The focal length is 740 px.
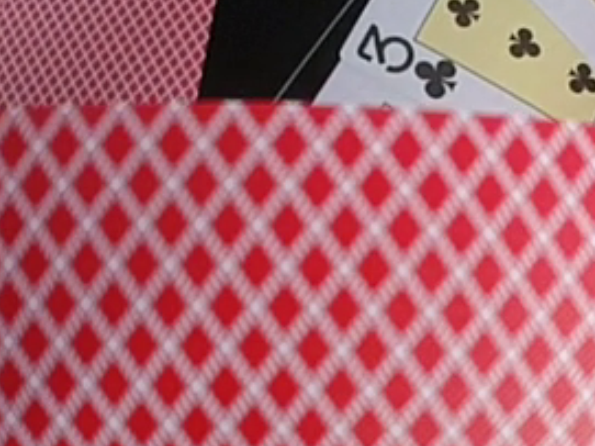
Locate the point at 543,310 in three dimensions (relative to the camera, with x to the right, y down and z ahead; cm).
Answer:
(1.6, 0.6, 4.7)

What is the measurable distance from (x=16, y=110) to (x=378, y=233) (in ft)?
0.084

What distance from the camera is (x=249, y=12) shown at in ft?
0.663

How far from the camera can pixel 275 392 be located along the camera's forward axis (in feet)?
0.153

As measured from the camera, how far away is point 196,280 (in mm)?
47

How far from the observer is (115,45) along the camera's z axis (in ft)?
0.660

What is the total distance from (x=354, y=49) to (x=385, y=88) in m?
0.014

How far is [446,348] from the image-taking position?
47mm

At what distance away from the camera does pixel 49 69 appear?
7.89 inches

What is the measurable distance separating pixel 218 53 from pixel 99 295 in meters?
0.162

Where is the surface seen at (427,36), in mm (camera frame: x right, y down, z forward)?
(35, -53, 201)

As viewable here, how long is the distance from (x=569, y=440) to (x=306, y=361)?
0.019 metres

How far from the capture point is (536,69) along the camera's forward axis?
0.200m

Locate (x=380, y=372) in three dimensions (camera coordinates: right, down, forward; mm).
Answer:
(5, 10, 47)

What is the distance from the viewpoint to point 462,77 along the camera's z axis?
0.200 meters

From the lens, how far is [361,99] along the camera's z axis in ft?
0.653
